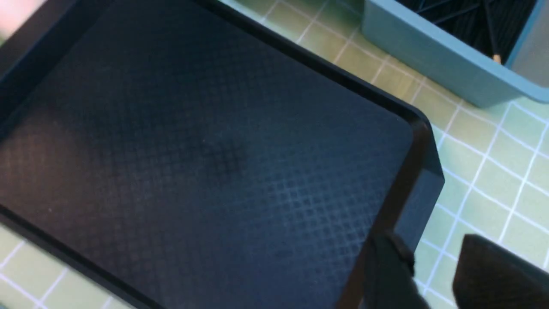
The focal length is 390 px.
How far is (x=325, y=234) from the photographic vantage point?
0.379m

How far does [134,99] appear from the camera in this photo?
0.406 m

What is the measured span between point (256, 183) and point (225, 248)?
70mm

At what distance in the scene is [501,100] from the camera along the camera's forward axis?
395 mm

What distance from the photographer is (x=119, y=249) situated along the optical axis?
35.7 centimetres

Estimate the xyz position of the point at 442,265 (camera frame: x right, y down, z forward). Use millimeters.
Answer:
(157, 101, 381)

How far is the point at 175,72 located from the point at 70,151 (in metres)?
0.131

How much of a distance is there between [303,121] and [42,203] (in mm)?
263

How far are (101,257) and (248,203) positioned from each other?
141mm

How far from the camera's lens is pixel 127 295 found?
1.121 feet

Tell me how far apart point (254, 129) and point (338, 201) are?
4.47 inches

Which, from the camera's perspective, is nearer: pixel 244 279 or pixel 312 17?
pixel 244 279

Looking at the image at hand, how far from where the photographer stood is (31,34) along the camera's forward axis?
1.270 feet

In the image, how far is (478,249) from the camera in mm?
101

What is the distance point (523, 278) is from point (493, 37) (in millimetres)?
454

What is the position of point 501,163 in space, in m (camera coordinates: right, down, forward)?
(0.237, 0.002, 0.421)

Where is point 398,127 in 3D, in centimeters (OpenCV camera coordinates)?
(12.6, -3.7, 42.3)

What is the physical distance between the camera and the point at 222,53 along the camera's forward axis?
431mm

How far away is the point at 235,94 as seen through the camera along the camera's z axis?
0.417 metres
